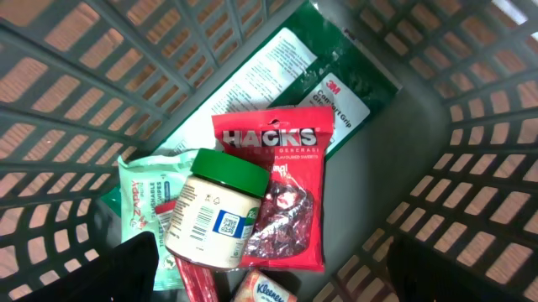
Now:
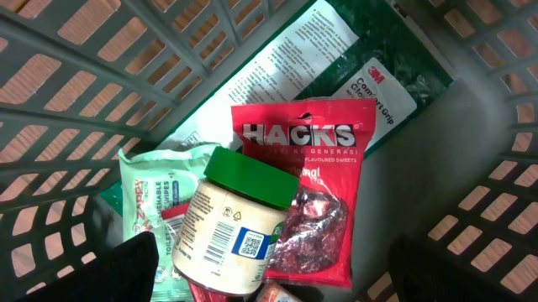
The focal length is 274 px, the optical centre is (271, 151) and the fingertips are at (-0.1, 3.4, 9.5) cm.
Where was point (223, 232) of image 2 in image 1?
[205, 214]
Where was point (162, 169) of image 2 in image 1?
[155, 172]
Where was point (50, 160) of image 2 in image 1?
[63, 162]
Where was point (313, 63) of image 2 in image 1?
[281, 79]
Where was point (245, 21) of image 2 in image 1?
[221, 47]
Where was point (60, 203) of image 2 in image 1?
[67, 203]
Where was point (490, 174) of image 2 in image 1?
[435, 166]
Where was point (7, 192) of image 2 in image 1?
[27, 189]
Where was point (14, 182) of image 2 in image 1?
[34, 180]
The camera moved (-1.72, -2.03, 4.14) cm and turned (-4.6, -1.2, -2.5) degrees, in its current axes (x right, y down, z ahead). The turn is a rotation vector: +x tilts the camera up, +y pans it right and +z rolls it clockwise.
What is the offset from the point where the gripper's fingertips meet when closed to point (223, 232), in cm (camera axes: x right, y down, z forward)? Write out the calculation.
In image 1: (205, 214)
Lens distortion: small
Without the rotation = (205, 214) rotated by (4.6, 1.2, 2.5) degrees = (210, 188)
Parallax in y = 188 - 232 = -44 px
Pixels from centre = 188 - 151 = 37 px
Depth = (focal length * move down - pixels from centre * move ahead) / parallax = (274 * (-2.03) - 37 * 4.14) / (-44) = (-556.22 - 153.18) / (-44) = -709.4 / (-44) = 16.1 cm
Right of the camera = (x - centre x) * depth / focal length = (223 - 271) * 16.1 / 274 = -2.8 cm
Down from the camera = (y - centre y) * depth / focal length = (232 - 151) * 16.1 / 274 = 4.8 cm
Offset = (right, down, depth) - fingertips = (-2.8, 4.8, 16.1) - (-0.1, 3.4, 9.5) = (-2.7, 1.4, 6.6) cm
If I closed now, would that point be between the fingertips? no
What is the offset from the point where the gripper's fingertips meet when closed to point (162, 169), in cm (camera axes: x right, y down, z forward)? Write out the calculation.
In image 1: (155, 172)
Lens distortion: small
Without the rotation = (155, 172) rotated by (4.6, 1.2, 2.5) degrees = (162, 145)
Parallax in y = 145 - 169 = -24 px
Pixels from centre = 145 - 151 = -6 px
Depth = (focal length * move down - pixels from centre * move ahead) / parallax = (274 * (-2.03) - (-6) * 4.14) / (-24) = (-556.22 - (-24.84)) / (-24) = -531.38 / (-24) = 22.1 cm
Right of the camera = (x - centre x) * depth / focal length = (162 - 271) * 22.1 / 274 = -8.8 cm
Down from the camera = (y - centre y) * depth / focal length = (169 - 151) * 22.1 / 274 = 1.5 cm
Offset = (right, down, depth) - fingertips = (-8.8, 1.5, 22.1) - (-0.1, 3.4, 9.5) = (-8.7, -1.9, 12.6) cm
If I closed now, would that point be between the fingertips? no
